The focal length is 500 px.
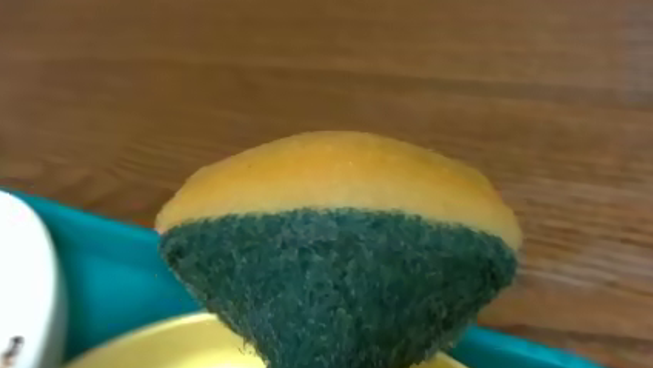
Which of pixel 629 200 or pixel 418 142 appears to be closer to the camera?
pixel 629 200

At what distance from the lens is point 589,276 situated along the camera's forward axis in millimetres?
174

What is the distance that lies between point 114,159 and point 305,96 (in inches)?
4.48

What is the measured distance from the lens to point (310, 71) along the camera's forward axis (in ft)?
0.897

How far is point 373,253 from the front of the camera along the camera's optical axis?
63 mm

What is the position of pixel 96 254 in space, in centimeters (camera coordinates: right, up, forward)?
(-11.1, -3.4, 24.0)

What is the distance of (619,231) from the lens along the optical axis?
0.588 feet

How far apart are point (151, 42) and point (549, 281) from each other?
285mm

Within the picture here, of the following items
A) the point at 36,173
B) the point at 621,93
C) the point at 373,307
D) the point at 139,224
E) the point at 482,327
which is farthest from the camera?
the point at 36,173

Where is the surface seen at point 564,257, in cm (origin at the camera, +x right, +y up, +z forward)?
(8.6, -2.7, 18.0)

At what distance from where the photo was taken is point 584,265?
0.177 meters

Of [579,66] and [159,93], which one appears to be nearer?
[579,66]

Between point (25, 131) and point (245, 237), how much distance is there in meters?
0.318

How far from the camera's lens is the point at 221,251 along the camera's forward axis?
0.219 ft

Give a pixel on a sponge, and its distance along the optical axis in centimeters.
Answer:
(338, 267), 6.3 centimeters

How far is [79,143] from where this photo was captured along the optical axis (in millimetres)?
297

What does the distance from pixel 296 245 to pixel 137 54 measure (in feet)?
1.018

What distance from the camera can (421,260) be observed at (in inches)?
2.54
